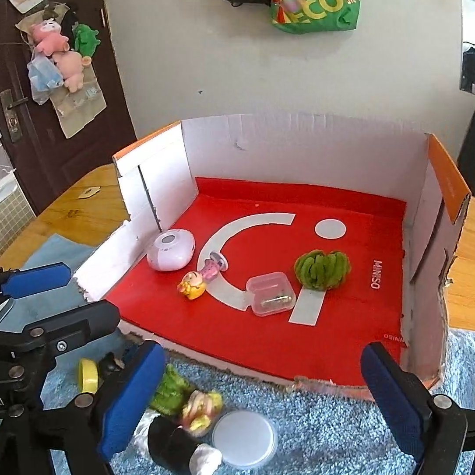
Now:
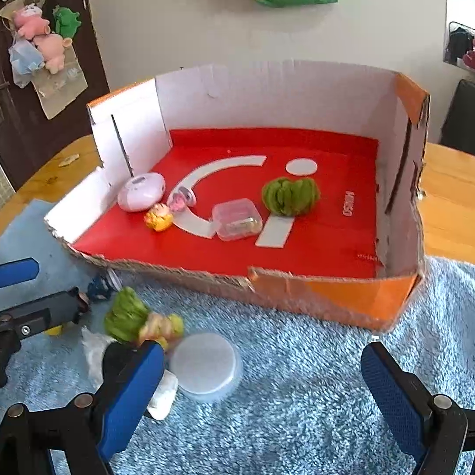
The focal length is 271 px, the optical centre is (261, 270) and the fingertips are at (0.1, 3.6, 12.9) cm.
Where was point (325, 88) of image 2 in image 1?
[355, 145]
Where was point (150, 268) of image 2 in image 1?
[187, 351]
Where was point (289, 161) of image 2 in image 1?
[317, 221]
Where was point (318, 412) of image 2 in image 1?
out of view
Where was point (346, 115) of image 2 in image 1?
[375, 175]
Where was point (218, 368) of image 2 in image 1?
[256, 443]
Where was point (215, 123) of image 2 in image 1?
[242, 174]
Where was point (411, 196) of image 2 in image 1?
[439, 284]
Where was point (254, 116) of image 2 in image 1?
[282, 170]
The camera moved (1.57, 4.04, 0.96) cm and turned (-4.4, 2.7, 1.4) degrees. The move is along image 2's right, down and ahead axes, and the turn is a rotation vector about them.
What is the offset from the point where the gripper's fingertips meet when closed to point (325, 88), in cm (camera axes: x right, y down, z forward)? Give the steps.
In image 1: (355, 145)
Lens distortion: too large to triangulate
Estimated depth ≈ 21.9 cm
Right of the camera ≈ 6.4 cm
Down from the camera ≈ -18.2 cm
From the fingertips = (right, down, depth) − fingertips = (6.4, -18.2, 21.9) − (0.1, 3.6, 12.9) = (6.3, -21.8, 9.0) cm
Would the fingertips close on that exact spot? no
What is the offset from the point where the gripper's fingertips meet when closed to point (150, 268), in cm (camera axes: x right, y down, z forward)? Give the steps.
In image 1: (187, 351)
Lens distortion: too large to triangulate
Estimated depth ≈ 12.8 cm
Right of the camera ≈ -5.6 cm
Down from the camera ≈ -0.1 cm
From the fingertips = (right, down, depth) − fingertips = (-5.6, -0.1, 12.8) − (0.1, 3.6, 12.9) = (-5.7, -3.7, -0.1) cm
Would the fingertips close on that exact spot? no
